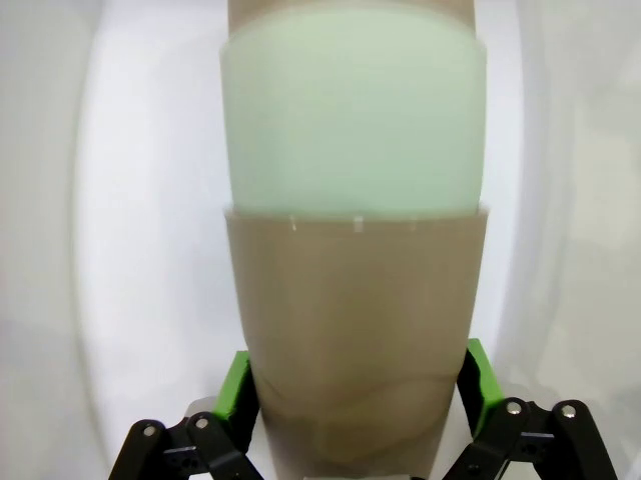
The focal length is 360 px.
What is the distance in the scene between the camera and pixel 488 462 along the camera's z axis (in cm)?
7.0

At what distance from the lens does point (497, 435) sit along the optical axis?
77mm

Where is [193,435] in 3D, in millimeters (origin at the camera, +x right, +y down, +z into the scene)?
(-35, 52, 87)

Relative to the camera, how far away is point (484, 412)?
0.09 meters

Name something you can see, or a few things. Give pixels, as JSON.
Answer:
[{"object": "green cup", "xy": [351, 130]}, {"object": "tan cup", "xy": [351, 340]}]

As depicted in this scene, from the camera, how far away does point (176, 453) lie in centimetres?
8.5

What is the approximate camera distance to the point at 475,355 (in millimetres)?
114

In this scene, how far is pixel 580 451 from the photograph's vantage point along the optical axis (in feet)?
0.21

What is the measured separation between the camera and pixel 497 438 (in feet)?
0.25

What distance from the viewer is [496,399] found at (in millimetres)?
93

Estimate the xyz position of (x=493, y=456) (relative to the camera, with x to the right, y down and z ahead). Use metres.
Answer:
(0.041, 0.051, 0.071)
